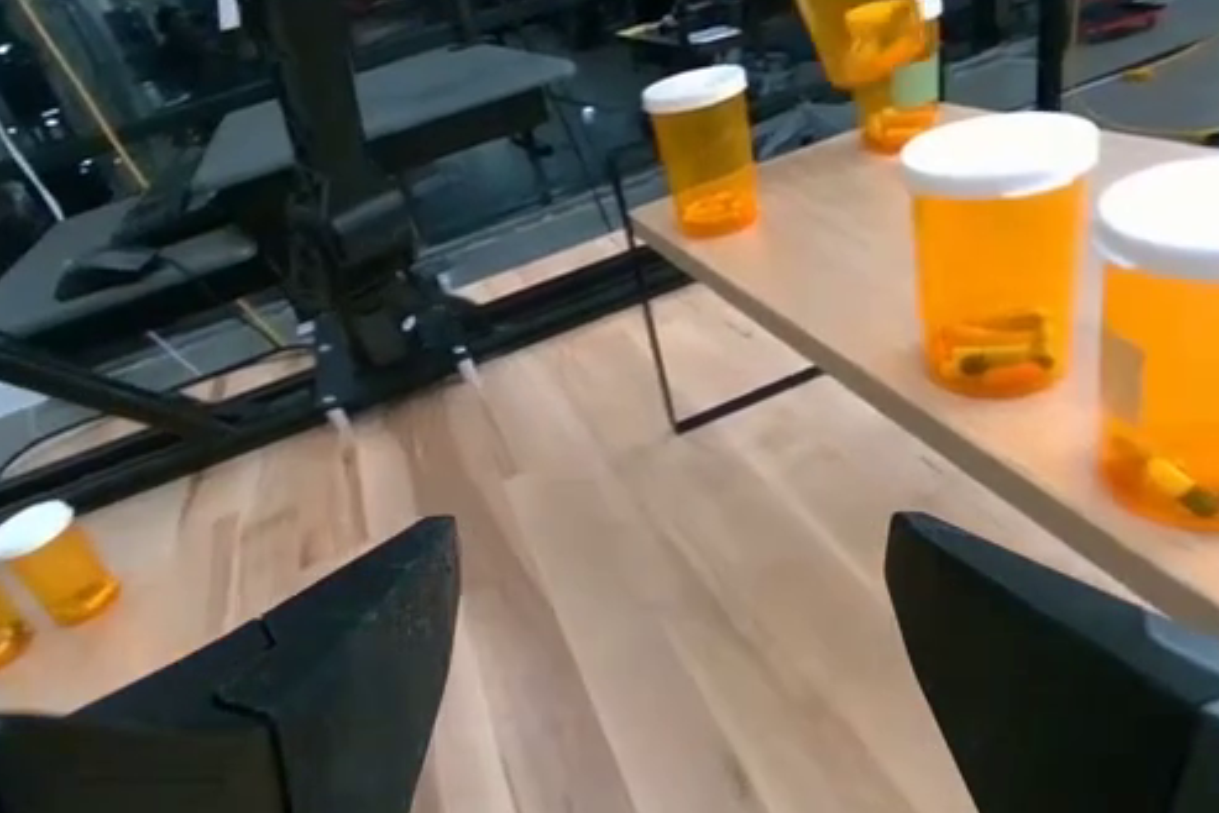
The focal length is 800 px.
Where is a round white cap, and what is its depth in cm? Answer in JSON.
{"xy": [700, 87], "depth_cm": 34.5}
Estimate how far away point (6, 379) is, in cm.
55.8
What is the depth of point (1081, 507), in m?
0.179
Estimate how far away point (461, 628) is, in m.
0.404
